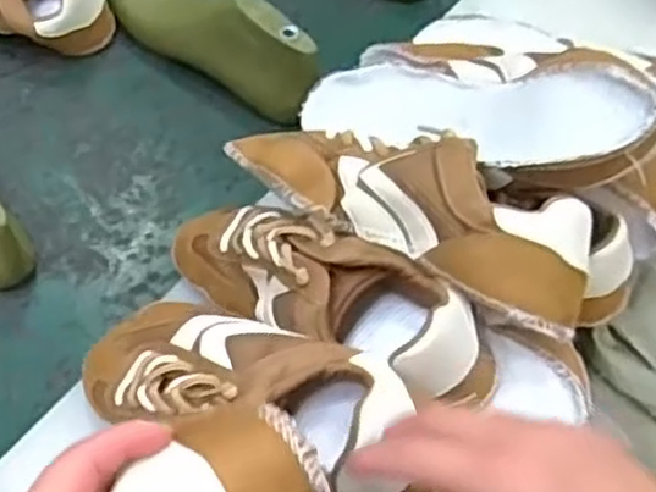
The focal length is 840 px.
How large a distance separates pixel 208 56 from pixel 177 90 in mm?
49

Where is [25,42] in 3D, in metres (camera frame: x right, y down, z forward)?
(-0.306, -0.208, 0.812)

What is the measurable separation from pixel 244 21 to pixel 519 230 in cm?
35.5

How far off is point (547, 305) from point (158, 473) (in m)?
0.27

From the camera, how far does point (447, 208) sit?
20.39 inches

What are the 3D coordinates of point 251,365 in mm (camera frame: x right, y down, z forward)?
(-46, 68, 476)

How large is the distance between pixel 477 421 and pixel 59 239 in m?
0.44

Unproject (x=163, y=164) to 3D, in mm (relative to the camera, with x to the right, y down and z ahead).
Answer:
(-153, -75, 758)

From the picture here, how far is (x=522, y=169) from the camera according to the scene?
0.56m

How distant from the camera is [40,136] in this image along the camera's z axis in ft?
2.46

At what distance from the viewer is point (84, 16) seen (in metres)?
0.77

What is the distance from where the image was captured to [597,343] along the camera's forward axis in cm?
76.4

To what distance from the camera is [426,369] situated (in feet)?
1.65

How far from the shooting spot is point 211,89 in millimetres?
813

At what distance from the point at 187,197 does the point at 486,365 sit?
12.44 inches

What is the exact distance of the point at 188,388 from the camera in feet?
1.58

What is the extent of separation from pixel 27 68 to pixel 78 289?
268 mm

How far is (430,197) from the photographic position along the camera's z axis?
0.52 metres
